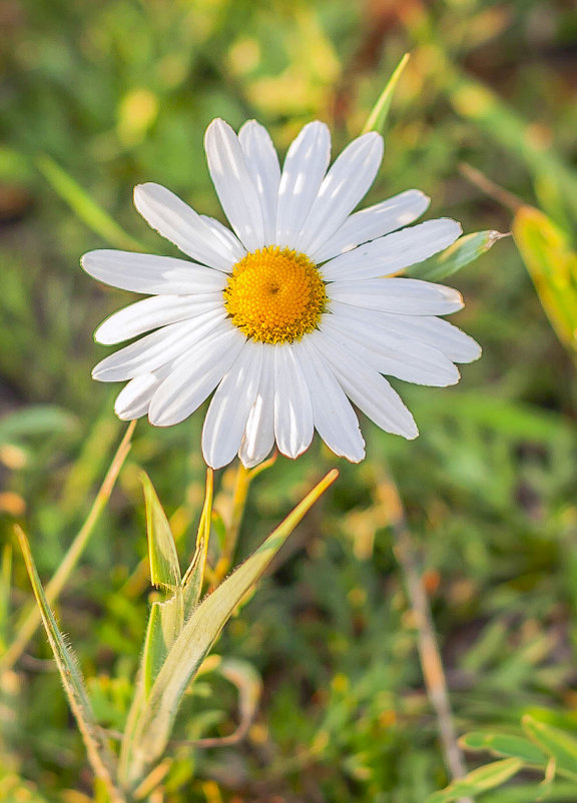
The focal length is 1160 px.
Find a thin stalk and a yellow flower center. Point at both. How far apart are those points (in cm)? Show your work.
Thin stalk: at (423, 630), depth ≈ 20.5 cm
Yellow flower center: at (274, 295), depth ≈ 14.8 cm
Difference across the image ≈ 6.0 cm
Depth difference = 20.5 − 14.8 = 5.7 cm
Straight-line distance = √(difference across the image² + depth difference²) = √(6.0² + 5.7²) = 8.3 cm
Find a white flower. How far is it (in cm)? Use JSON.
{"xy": [280, 300], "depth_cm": 14.8}
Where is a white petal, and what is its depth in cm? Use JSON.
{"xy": [417, 331], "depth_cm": 14.6}
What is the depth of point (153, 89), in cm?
26.4
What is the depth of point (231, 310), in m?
0.149
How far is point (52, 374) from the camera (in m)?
0.249
